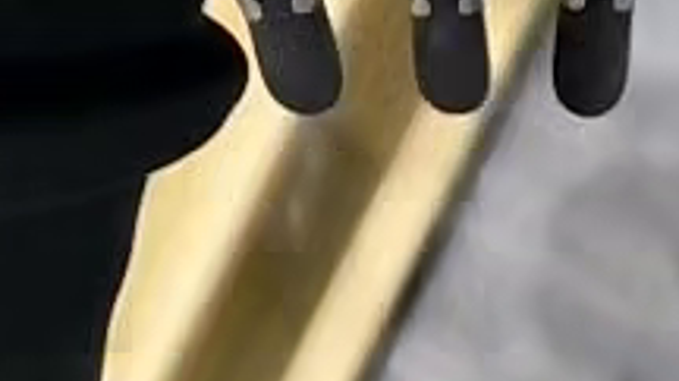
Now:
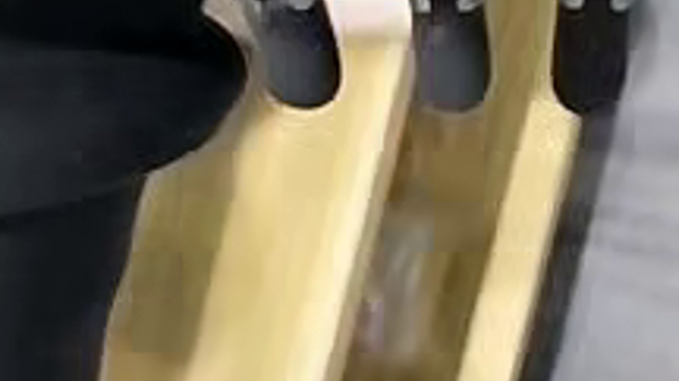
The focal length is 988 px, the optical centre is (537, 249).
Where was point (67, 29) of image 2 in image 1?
on the gripper
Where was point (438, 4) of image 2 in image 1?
on the gripper
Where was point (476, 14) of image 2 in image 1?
on the gripper
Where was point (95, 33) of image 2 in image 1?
on the gripper
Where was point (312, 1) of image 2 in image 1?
on the gripper
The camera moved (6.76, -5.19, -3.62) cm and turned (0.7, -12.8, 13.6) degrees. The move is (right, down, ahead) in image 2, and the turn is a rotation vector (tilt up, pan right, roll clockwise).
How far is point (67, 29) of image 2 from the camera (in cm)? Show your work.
In image 1: it moves with the camera, so can't triangulate
Depth by eye ≈ 5.0 cm
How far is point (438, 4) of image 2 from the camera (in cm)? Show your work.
In image 1: it moves with the camera, so can't triangulate
Depth by eye ≈ 16.7 cm
